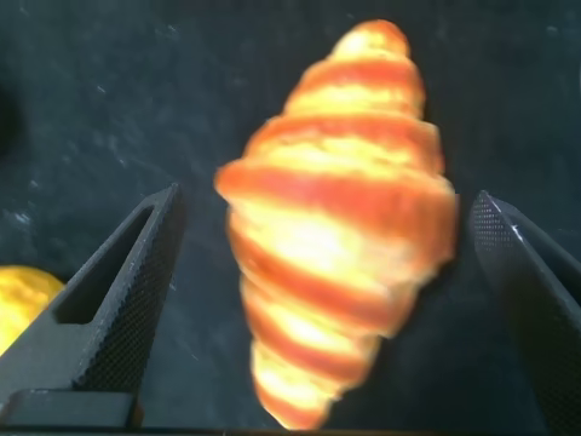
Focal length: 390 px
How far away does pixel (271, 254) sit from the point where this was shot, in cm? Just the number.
12.0
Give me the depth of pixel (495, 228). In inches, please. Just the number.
4.3
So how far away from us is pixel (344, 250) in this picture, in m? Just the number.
0.112
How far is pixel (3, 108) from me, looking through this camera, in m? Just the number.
0.163
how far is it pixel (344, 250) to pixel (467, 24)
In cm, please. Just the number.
10.6
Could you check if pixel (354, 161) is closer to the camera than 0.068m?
no
